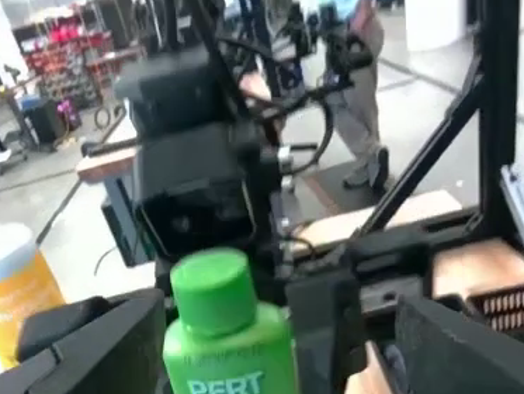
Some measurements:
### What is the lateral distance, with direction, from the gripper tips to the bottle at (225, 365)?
left 1.4 centimeters

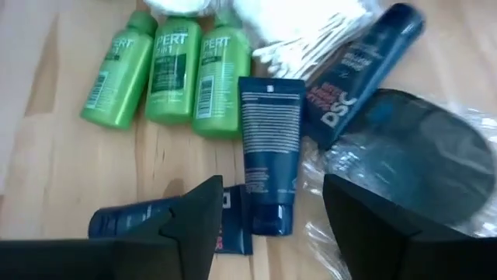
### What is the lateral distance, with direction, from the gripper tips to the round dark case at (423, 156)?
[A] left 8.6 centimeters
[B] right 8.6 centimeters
[B]

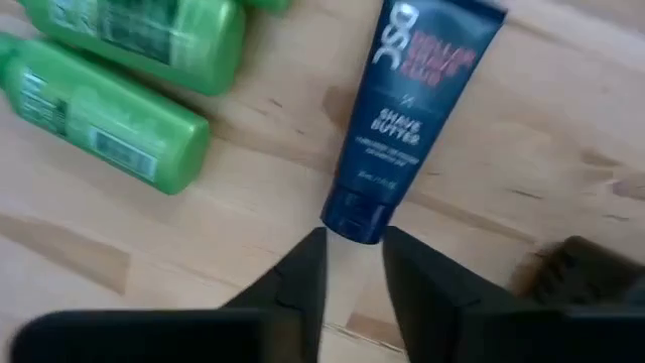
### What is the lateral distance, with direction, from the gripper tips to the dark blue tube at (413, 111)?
right 2.0 centimeters

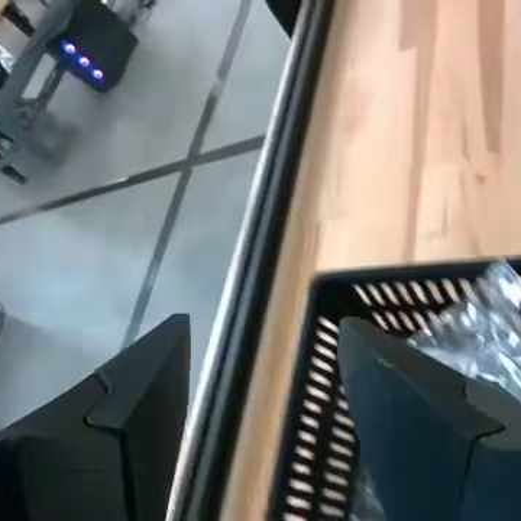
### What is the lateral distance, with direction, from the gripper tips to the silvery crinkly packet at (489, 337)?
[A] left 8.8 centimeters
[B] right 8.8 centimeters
[B]

